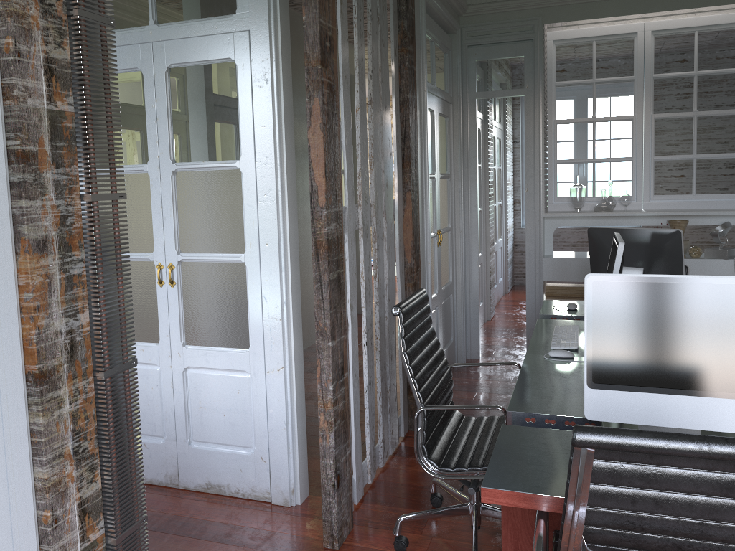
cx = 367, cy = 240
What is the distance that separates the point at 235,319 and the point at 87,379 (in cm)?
158

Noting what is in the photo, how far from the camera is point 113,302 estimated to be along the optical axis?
148 centimetres

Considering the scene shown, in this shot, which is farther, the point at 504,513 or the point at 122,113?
the point at 122,113

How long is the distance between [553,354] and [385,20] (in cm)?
190

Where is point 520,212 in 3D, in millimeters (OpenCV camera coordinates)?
(2108, -375, 8742)

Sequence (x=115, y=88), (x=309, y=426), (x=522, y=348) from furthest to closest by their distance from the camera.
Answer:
(x=522, y=348) > (x=309, y=426) > (x=115, y=88)

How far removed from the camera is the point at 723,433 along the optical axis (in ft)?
6.11

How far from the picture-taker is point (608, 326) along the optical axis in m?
1.81

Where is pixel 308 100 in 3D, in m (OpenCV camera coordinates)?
(-0.23, -0.54, 2.45)

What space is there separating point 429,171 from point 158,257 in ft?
6.57

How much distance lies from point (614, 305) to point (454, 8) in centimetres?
357

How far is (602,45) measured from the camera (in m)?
5.07

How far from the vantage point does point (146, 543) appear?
157 centimetres

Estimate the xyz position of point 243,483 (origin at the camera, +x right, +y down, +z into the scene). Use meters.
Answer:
(-0.59, 1.17, 3.05)

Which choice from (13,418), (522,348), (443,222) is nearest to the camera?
(13,418)

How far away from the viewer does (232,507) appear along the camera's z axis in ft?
9.77

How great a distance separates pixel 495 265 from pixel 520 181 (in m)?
1.72

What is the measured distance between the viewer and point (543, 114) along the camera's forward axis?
16.2 feet

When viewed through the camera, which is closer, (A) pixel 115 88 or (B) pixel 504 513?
(A) pixel 115 88

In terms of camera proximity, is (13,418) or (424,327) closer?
(13,418)

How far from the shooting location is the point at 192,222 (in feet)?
9.89

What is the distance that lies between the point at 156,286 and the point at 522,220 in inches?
260

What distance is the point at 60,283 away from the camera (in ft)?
4.40
